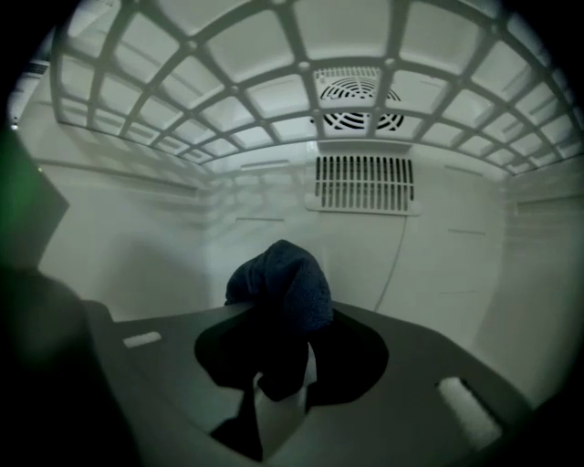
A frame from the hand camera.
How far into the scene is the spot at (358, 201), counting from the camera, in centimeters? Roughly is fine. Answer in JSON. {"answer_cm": 11}
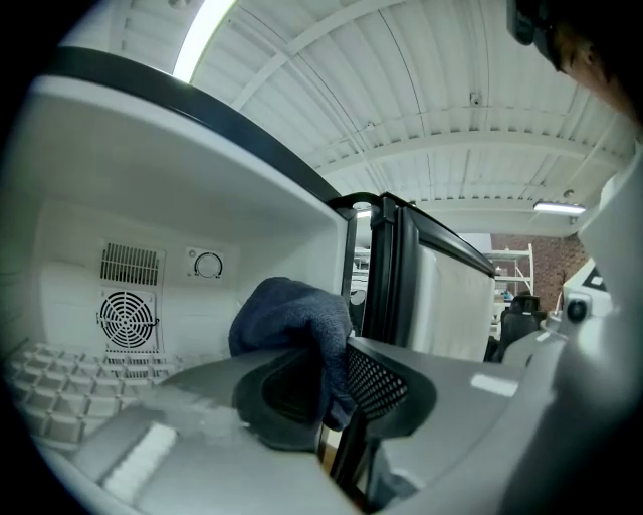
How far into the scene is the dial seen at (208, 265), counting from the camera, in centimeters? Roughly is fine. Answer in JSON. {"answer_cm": 21}
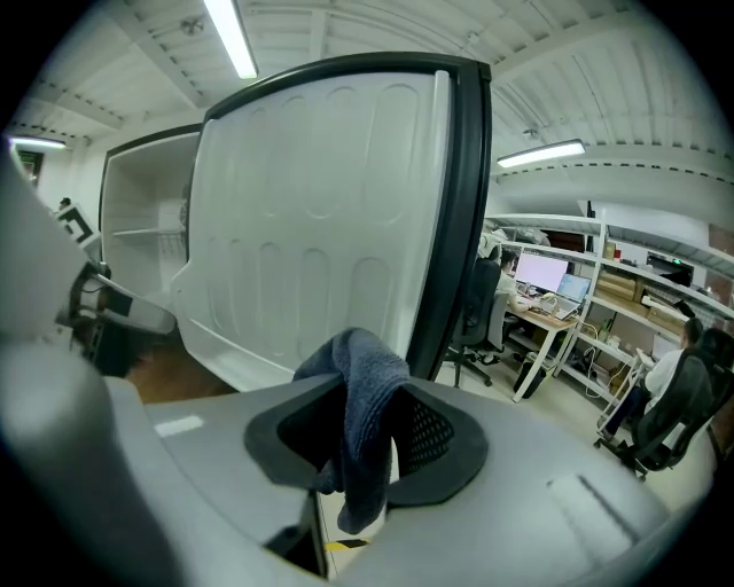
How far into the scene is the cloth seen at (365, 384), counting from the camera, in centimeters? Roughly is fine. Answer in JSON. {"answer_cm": 8}
